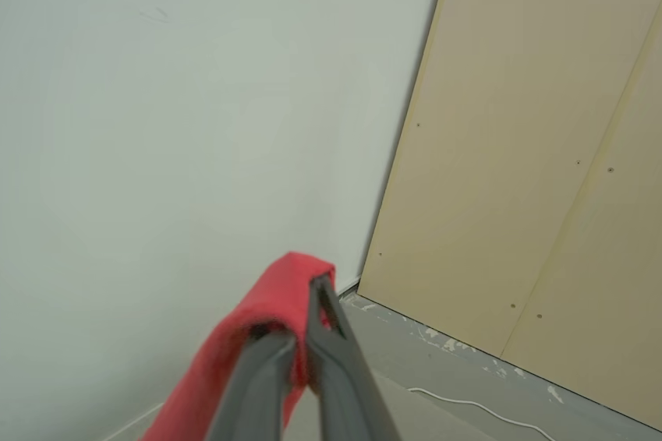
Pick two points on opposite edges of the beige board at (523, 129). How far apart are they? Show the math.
Real size ≈ 50.6 cm
Edge pixels: (415, 85), (592, 157)
Apparent size = √((592 − 415)² + (157 − 85)²) = 191 px
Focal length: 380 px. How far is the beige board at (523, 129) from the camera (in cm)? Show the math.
Depth = focal length × real size / apparent size = 380 × 50.6 / 191 = 100.7 cm
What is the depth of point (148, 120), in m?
0.54
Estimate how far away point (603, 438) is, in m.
1.01
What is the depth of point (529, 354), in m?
1.19
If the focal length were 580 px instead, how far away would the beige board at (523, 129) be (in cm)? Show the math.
Depth = focal length × real size / apparent size = 580 × 50.6 / 191 = 153.7 cm
